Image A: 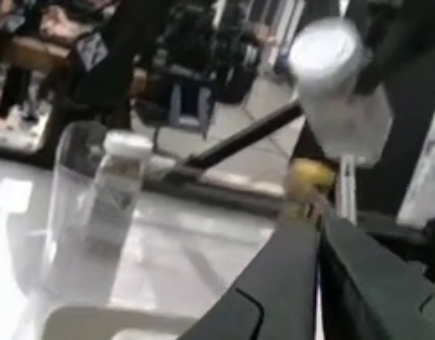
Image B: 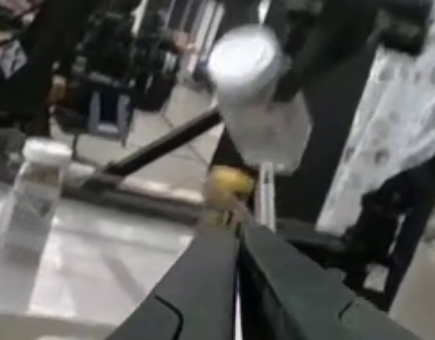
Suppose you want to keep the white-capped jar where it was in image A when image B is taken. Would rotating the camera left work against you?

no

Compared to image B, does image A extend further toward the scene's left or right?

left

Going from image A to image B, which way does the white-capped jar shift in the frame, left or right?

left

